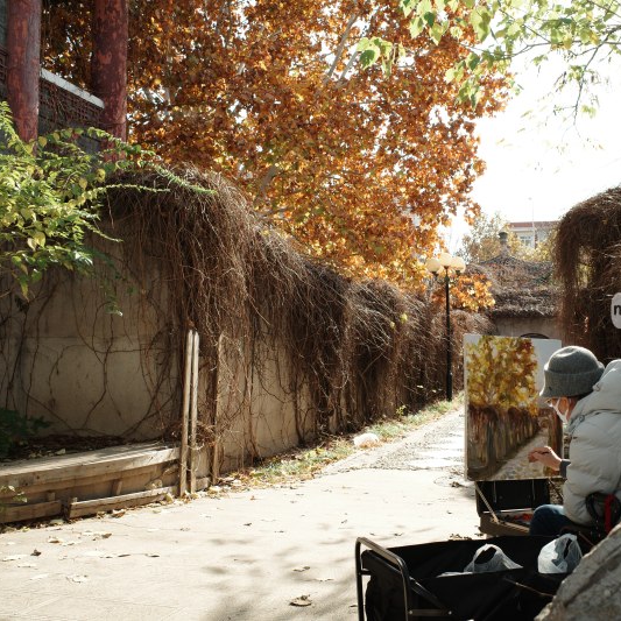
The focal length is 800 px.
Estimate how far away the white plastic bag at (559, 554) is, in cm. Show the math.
Edges: (538, 555), (582, 555)
True span ≈ 19.1 cm
Span in pixels = 582 - 538 = 44 px
Depth = focal length · true span / span in pixels = 800 · 19.1 / 44 = 347.3 cm
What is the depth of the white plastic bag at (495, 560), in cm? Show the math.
Edges: (463, 570), (521, 566)
True span ≈ 25.3 cm
Span in pixels = √((521 - 463)² + (570 - 566)²) = 58 px
Depth = focal length · true span / span in pixels = 800 · 25.3 / 58 = 349.0 cm
